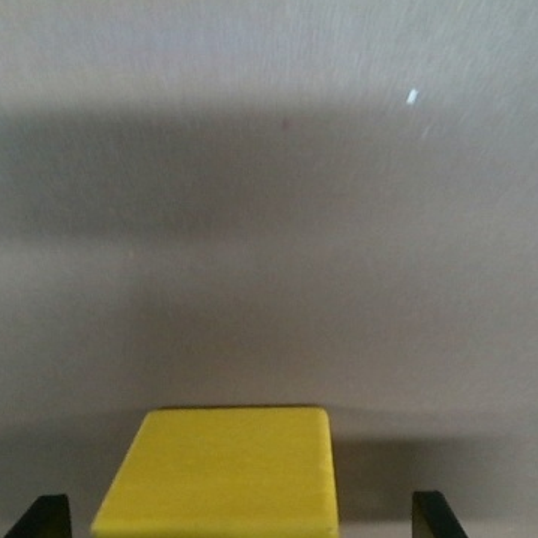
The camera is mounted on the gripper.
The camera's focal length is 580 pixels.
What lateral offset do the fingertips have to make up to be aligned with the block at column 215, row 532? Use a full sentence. To be in line with the block at column 215, row 532, the fingertips should slide 0.3 cm to the left.
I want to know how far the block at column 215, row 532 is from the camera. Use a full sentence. Along the camera's viewing axis, the block at column 215, row 532 is 11.7 cm out.
